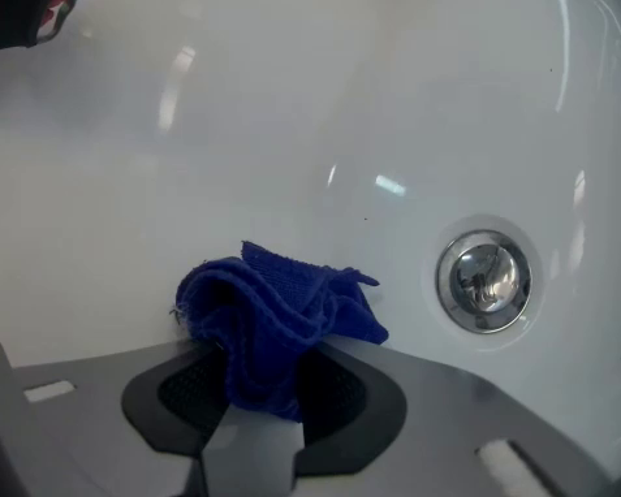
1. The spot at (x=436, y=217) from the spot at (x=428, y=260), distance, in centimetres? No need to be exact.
4cm
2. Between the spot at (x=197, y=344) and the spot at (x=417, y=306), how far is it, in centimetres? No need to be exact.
15cm
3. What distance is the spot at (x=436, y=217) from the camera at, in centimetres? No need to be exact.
16cm
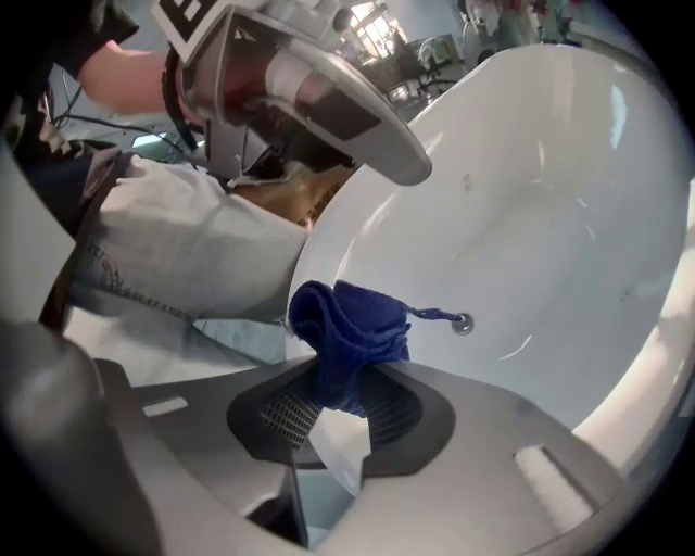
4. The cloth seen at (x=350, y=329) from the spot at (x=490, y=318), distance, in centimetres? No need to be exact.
54cm
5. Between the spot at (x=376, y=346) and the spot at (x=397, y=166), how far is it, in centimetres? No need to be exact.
10cm
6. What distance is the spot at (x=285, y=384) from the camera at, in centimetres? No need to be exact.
6cm
